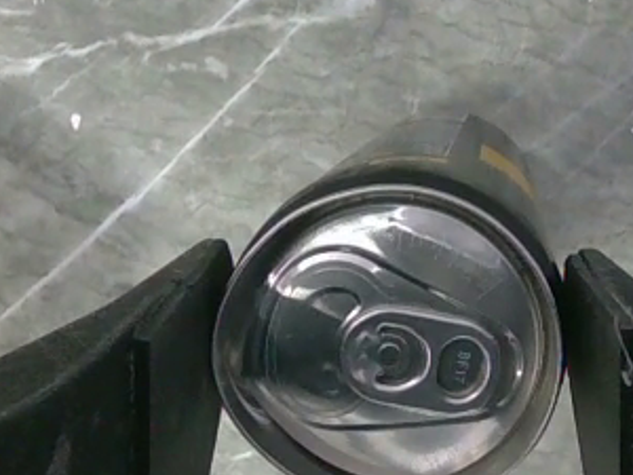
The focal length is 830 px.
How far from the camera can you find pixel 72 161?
0.30 metres

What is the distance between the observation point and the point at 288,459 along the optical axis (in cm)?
13.5

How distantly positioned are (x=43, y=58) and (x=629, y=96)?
7.84 inches

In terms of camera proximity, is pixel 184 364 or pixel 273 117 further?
pixel 273 117

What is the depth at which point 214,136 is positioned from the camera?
11.29 inches

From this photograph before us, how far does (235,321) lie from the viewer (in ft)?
0.44

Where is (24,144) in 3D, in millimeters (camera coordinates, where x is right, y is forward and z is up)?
(-101, 304, 33)

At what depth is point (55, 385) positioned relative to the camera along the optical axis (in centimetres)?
8.8

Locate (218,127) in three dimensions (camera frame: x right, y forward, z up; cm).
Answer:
(-3.3, 28.6, 3.7)

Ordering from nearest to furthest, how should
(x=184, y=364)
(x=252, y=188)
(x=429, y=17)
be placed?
(x=184, y=364) → (x=429, y=17) → (x=252, y=188)

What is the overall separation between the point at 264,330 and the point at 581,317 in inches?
1.99

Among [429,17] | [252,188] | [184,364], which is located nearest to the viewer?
[184,364]

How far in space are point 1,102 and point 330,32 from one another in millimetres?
120

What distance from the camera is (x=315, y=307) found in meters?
0.13

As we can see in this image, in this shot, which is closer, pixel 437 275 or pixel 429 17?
pixel 437 275

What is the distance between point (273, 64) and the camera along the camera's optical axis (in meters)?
0.28

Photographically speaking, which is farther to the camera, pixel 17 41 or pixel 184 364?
pixel 17 41

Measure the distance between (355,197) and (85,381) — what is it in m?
0.05

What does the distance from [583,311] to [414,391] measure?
0.03 meters

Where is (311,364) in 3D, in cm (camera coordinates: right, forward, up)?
(0.0, 13.2, -1.9)

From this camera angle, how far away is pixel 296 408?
133 mm

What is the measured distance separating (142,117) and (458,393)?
0.636ft

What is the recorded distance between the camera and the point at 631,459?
0.10 meters
